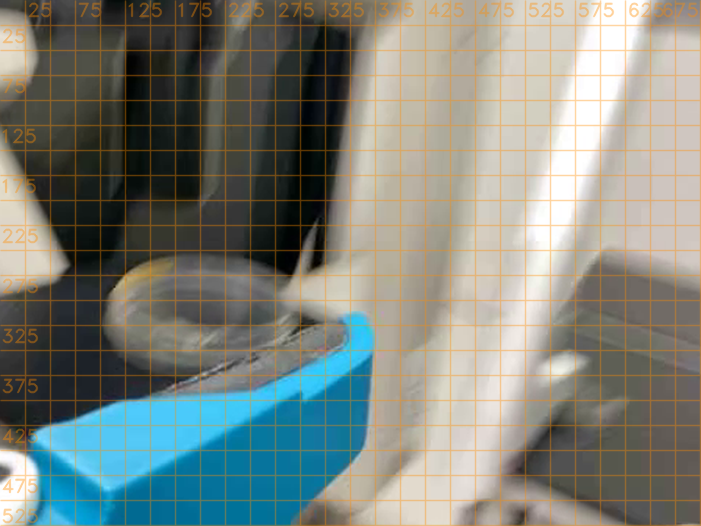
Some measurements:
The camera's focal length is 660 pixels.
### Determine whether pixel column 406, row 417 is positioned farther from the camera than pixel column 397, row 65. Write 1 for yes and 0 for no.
1

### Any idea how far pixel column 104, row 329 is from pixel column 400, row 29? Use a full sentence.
The direct distance between pixel column 104, row 329 and pixel column 400, row 29 works out to 0.246 meters.

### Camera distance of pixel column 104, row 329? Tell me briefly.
The depth at pixel column 104, row 329 is 0.381 meters.

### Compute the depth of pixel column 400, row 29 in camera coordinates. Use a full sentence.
Along the camera's viewing axis, pixel column 400, row 29 is 0.241 meters out.

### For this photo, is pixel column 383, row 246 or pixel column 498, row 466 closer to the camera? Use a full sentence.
Comparing how far pixel column 383, row 246 and pixel column 498, row 466 are from the camera, the nearer is pixel column 383, row 246.

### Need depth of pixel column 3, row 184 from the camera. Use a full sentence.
Looking through the camera, pixel column 3, row 184 is about 0.494 meters away.

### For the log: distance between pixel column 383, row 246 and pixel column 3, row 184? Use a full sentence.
Taking depth into account, pixel column 383, row 246 and pixel column 3, row 184 are 0.362 meters apart.

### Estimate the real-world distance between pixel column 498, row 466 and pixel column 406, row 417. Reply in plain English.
Straight-line distance, pixel column 498, row 466 to pixel column 406, row 417: 0.060 meters.

